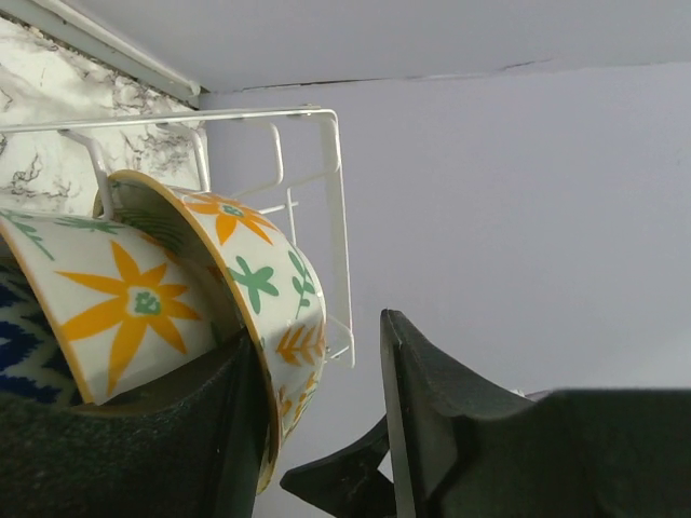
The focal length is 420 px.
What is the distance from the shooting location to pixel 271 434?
0.402 ft

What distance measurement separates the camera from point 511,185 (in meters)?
0.577

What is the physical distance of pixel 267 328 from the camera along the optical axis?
11.7 cm

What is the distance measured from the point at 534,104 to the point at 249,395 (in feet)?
1.919

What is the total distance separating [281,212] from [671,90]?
0.540 m

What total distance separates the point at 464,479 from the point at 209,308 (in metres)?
0.090

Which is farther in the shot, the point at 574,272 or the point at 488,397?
the point at 574,272

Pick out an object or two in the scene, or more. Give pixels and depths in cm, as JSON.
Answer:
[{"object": "floral cream bowl", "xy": [270, 286], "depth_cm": 12.6}]

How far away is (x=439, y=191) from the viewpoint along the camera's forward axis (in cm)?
59.0

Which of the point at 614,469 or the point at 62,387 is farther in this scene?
the point at 62,387

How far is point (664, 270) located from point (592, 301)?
0.101m

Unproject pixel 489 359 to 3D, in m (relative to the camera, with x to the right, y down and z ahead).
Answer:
(0.202, 0.137, 0.607)

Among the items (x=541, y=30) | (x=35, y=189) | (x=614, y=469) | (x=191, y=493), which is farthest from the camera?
(x=541, y=30)

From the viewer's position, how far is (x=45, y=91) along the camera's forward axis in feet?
0.962

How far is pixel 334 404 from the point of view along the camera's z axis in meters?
0.650

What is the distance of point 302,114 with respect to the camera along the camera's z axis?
226 millimetres

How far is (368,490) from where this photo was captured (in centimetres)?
36.8

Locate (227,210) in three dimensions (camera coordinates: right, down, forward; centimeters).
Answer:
(-3.9, -1.7, 13.5)
